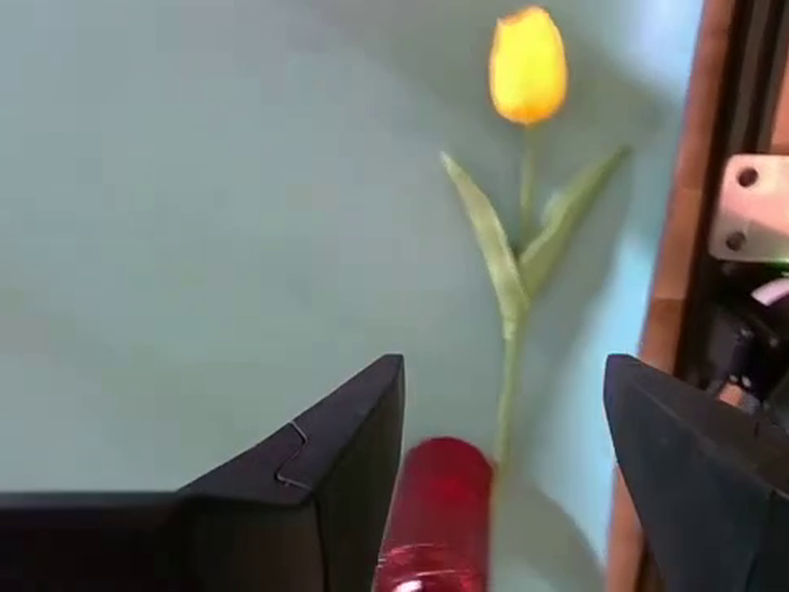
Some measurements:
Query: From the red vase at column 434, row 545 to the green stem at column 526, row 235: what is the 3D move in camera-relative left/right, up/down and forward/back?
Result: right by 4.8 centimetres, up by 15.5 centimetres, forward by 2.3 centimetres
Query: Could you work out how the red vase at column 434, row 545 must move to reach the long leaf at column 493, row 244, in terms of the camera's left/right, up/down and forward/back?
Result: right by 3.0 centimetres, up by 15.1 centimetres, forward by 2.2 centimetres
